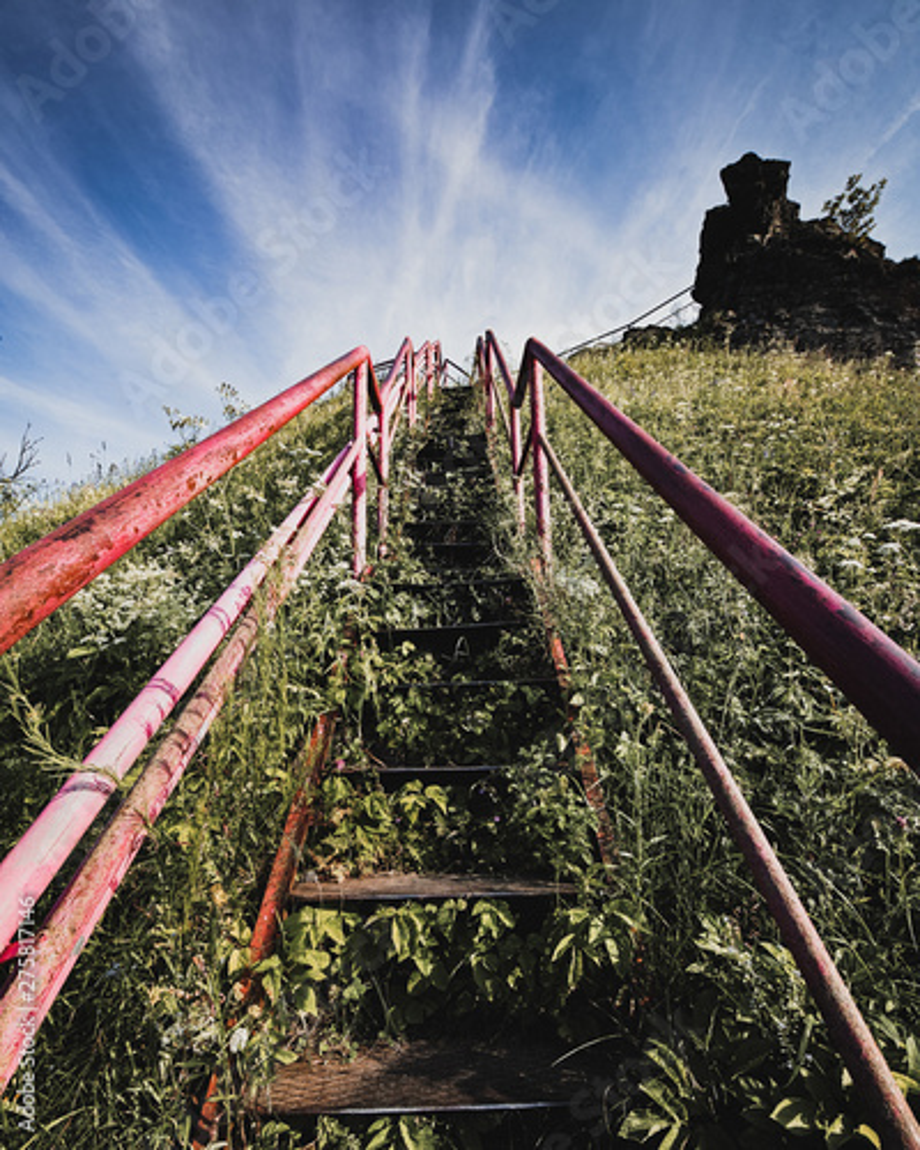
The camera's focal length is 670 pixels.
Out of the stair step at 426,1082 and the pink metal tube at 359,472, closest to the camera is the stair step.
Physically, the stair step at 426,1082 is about 0.74 metres in length.
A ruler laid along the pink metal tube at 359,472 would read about 0.93 metres.
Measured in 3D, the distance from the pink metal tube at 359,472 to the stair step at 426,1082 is 2.12 metres.
